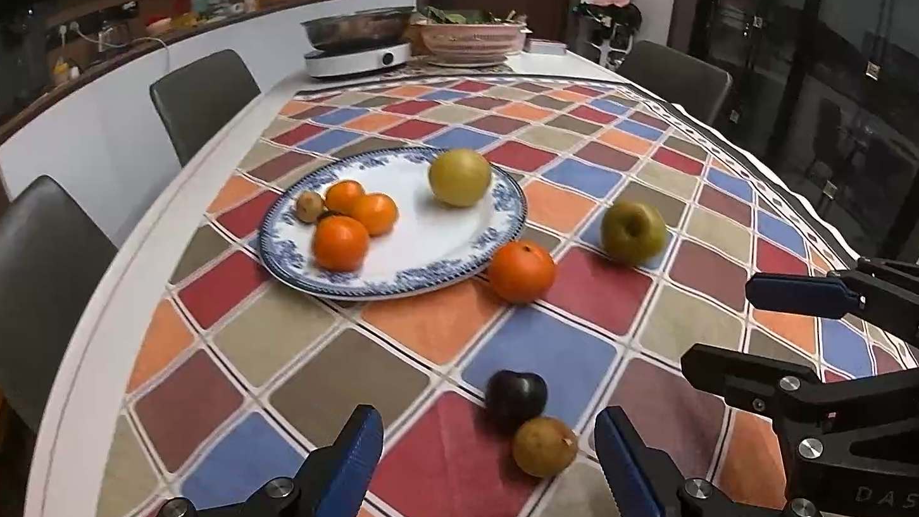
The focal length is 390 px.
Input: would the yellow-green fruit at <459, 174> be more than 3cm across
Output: Yes
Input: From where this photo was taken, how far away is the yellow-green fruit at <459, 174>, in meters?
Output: 0.281m
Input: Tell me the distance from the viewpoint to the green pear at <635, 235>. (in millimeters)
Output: 248mm
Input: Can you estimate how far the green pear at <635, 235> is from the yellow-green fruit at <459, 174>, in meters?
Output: 0.136m
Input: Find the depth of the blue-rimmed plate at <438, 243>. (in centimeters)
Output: 27.6cm
